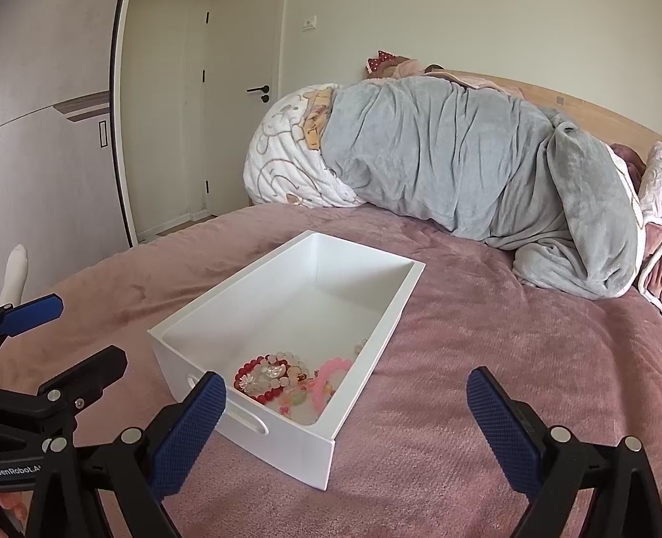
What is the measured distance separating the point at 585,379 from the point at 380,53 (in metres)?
1.403

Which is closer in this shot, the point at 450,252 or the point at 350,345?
the point at 350,345

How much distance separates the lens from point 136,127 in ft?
5.321

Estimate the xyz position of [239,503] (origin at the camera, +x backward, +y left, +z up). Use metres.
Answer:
(-0.181, 0.079, -0.190)

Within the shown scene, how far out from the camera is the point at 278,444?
0.194 metres

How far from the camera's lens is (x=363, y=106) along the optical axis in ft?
2.299

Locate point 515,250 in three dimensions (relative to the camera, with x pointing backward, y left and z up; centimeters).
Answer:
(-63.6, -45.1, 5.2)

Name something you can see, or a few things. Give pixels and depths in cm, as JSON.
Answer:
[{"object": "jewelry", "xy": [283, 380], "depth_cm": 30.3}, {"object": "pink blanket", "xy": [437, 416], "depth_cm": 25.8}]

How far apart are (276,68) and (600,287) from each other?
186.6 centimetres

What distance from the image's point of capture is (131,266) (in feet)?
1.502

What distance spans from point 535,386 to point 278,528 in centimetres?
30.5

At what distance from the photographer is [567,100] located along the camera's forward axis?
746 mm

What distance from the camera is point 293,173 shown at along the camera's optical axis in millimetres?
765

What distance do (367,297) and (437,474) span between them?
0.929ft

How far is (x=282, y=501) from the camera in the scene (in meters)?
0.190

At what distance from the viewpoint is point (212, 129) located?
2013 millimetres

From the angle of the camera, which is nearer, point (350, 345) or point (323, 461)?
point (323, 461)
